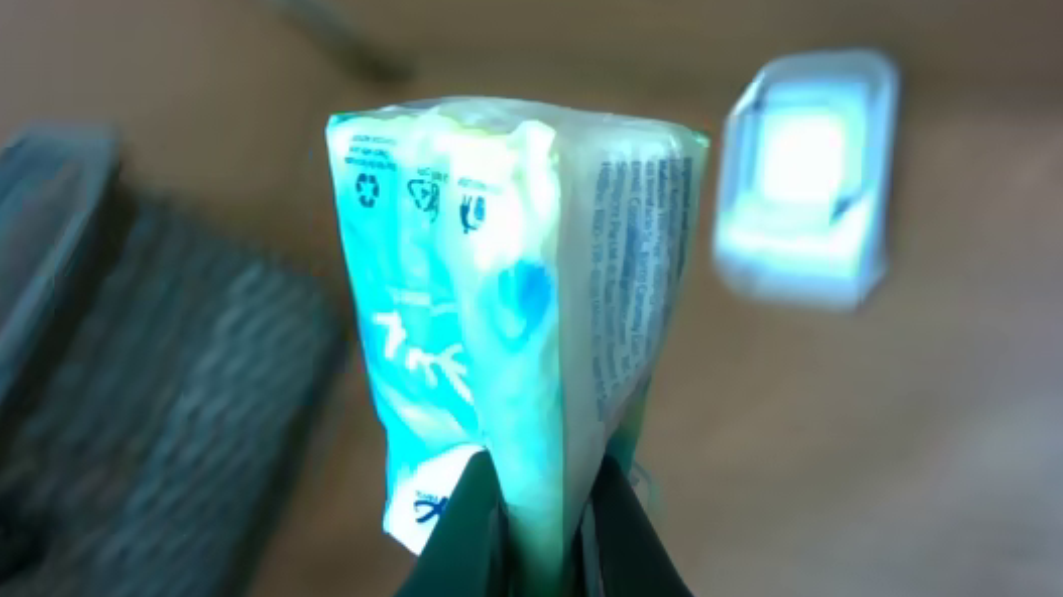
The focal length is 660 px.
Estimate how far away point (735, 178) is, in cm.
41.8
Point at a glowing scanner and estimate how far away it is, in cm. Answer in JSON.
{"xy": [809, 202], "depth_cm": 38.8}
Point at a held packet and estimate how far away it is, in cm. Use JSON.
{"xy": [458, 303], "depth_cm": 7.7}
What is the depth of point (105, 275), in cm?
44.8
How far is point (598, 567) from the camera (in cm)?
6.9
